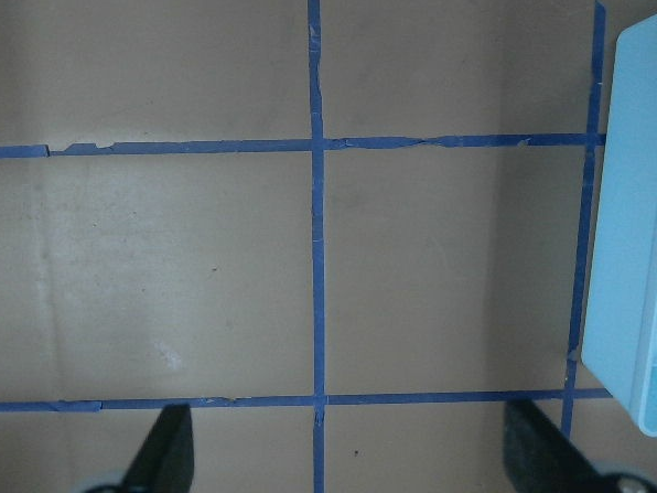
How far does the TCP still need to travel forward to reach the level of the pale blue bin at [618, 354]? approximately 25.2 cm
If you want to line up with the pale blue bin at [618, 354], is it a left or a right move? right
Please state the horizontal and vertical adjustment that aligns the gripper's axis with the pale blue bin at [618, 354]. right by 24.3 cm and down by 7.4 cm
